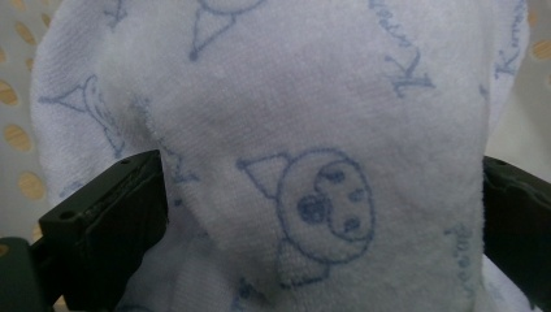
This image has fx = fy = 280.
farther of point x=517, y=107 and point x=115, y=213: Point x=517, y=107
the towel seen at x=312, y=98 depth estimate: 5.2 cm
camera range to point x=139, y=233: 7.3 cm
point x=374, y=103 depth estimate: 5.1 cm
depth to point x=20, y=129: 7.7 cm
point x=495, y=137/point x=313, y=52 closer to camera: Point x=313, y=52
